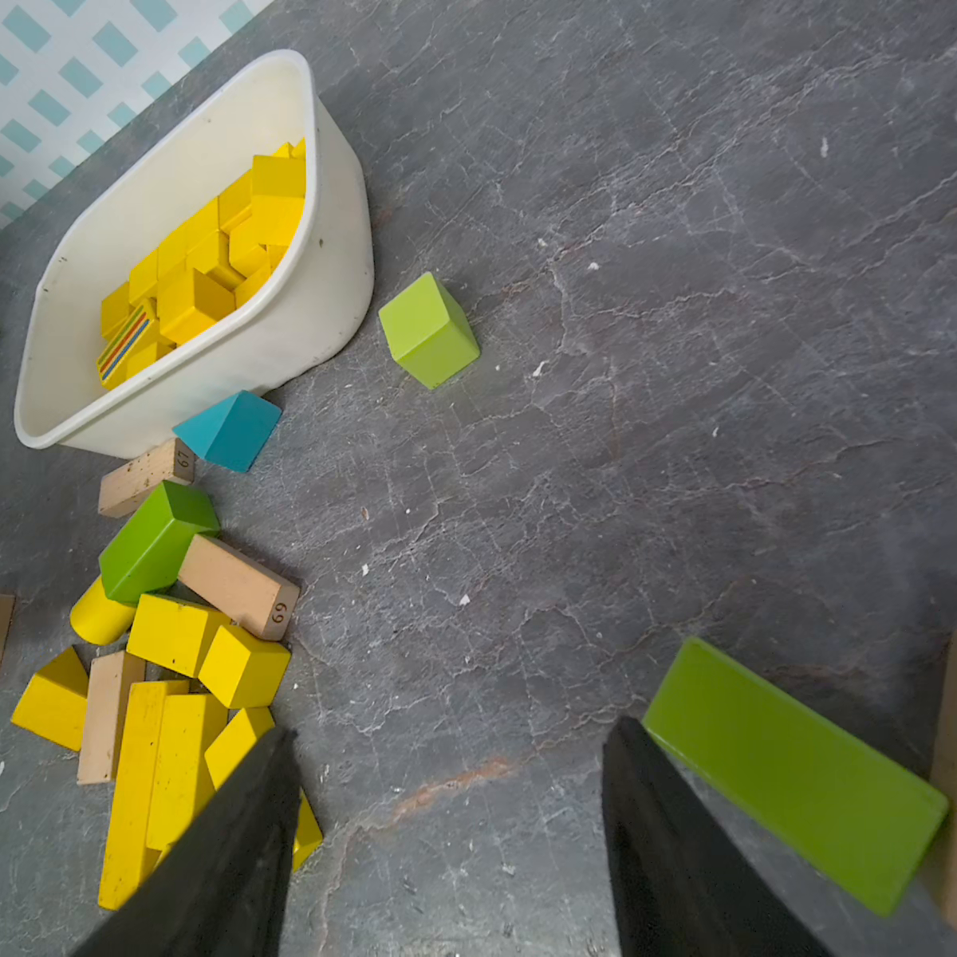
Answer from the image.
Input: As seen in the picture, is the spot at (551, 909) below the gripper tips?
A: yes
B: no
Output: A
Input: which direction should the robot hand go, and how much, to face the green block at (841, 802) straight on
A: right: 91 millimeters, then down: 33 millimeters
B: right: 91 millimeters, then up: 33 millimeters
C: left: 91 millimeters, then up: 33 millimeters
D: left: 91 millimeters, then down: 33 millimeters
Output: A
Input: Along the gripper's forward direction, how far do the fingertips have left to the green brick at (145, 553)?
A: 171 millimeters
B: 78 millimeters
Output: A
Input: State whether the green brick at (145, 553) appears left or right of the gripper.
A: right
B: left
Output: B
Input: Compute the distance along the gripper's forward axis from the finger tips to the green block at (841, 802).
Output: 16 millimeters
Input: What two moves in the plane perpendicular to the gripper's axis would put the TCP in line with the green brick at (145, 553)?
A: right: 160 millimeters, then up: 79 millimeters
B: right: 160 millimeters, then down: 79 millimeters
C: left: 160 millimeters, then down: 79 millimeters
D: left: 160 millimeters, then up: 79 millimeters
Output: C
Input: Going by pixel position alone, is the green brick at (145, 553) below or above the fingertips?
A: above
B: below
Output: A
